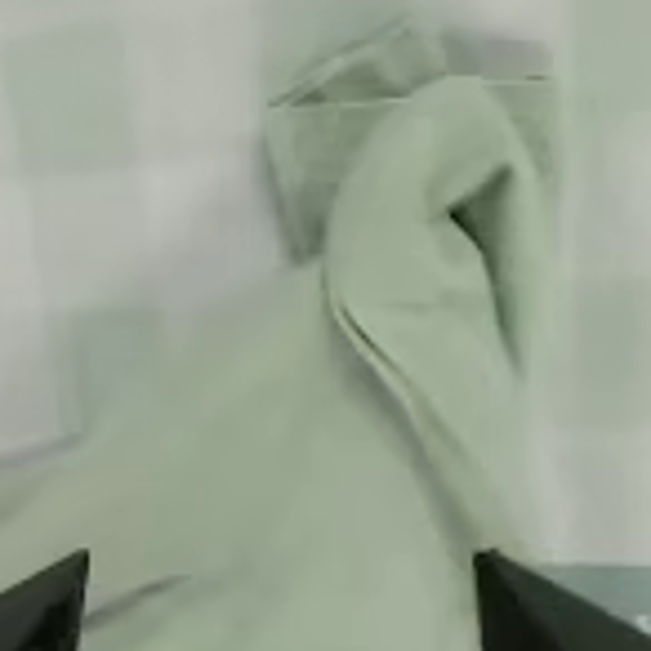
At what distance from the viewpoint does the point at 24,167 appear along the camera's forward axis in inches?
12.15

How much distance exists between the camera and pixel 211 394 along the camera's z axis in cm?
30.7

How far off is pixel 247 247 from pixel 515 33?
93mm

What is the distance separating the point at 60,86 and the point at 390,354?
0.124 m

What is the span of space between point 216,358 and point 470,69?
4.30 inches

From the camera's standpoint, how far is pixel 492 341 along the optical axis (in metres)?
0.284

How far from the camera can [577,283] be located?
279 mm

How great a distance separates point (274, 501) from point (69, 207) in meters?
0.110

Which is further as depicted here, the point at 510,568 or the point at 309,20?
the point at 309,20

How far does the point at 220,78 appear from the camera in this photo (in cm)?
28.6

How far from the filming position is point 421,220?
278 millimetres

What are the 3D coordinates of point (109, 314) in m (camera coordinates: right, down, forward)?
(-0.067, -0.004, 0.316)

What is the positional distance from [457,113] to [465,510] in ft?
0.366

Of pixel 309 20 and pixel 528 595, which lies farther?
pixel 309 20

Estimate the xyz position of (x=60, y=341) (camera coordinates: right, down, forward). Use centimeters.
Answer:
(-8.5, 0.5, 32.4)

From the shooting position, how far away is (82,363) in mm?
324

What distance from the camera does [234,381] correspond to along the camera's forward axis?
30.4cm

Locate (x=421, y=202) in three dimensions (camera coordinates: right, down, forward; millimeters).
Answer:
(25, -33, 276)

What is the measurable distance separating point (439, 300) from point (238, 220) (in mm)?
63

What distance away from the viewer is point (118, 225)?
1.006ft
